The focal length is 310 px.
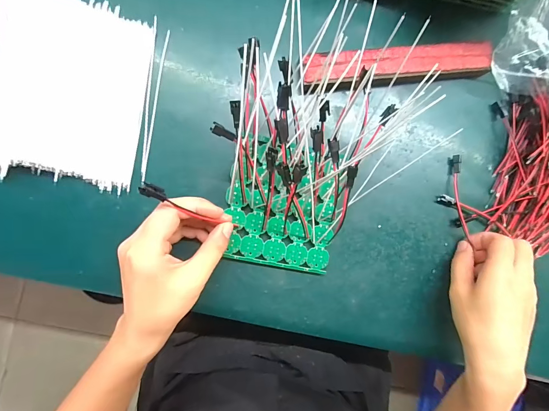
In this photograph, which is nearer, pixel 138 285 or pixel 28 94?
pixel 138 285

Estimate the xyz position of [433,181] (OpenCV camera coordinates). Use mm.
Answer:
(170, -25, 319)

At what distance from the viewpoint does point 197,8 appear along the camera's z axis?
0.31 metres

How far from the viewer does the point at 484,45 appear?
0.30 m

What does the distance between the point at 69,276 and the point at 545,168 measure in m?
0.46

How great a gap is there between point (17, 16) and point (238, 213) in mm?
255

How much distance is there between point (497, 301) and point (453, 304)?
0.04 m

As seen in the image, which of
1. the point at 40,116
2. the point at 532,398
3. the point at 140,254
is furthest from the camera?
the point at 532,398

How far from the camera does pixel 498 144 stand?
0.32 meters

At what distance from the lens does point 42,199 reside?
0.29 metres

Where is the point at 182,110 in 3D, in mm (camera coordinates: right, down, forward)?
(-87, -90, 304)

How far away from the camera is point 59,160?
28.6 cm

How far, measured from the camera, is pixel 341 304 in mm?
304

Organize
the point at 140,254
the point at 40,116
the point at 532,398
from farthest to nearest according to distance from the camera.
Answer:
the point at 532,398 → the point at 40,116 → the point at 140,254

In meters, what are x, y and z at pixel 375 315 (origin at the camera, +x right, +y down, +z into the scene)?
(0.105, 0.115, 0.306)

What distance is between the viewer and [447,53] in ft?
0.98

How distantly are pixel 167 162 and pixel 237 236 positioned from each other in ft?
0.32

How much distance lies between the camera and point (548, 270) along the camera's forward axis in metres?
0.33

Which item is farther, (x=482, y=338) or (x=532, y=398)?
(x=532, y=398)

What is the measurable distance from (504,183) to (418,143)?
0.341ft

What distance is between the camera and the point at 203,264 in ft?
0.84

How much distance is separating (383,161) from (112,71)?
0.27 metres
